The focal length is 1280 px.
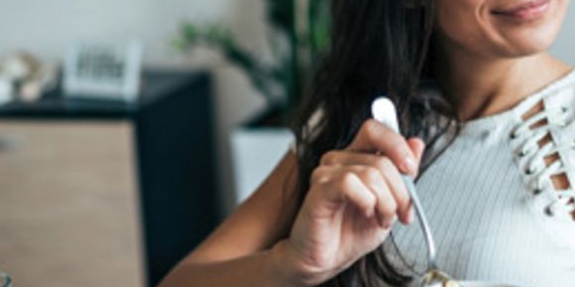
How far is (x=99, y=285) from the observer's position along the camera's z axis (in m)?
3.03

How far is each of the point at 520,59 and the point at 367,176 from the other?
0.36m

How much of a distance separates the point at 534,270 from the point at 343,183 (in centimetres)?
28

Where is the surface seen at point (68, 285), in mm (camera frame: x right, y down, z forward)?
(-523, 339, 3050)

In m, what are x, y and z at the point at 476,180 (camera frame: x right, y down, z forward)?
(0.20, 0.04, 1.37)

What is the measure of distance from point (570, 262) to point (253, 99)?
2.10 meters

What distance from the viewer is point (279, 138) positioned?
289cm

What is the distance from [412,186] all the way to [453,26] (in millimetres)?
265

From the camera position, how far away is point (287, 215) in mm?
1471

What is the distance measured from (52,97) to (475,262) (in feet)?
6.52

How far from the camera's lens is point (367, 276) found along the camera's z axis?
137 centimetres

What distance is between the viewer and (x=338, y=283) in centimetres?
138

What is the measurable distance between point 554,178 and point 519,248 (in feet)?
0.28

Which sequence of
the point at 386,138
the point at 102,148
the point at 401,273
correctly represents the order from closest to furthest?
the point at 386,138
the point at 401,273
the point at 102,148

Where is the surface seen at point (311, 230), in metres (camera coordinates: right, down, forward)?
(0.02, 0.08, 1.18)

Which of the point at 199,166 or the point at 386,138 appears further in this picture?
the point at 199,166

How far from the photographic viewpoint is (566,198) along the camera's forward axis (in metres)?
1.31

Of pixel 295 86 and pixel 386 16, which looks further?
pixel 295 86

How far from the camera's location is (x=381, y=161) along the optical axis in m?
1.15

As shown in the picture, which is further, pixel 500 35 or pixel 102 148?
pixel 102 148

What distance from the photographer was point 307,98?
152 cm

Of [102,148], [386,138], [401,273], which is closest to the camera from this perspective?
[386,138]

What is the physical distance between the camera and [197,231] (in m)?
3.29
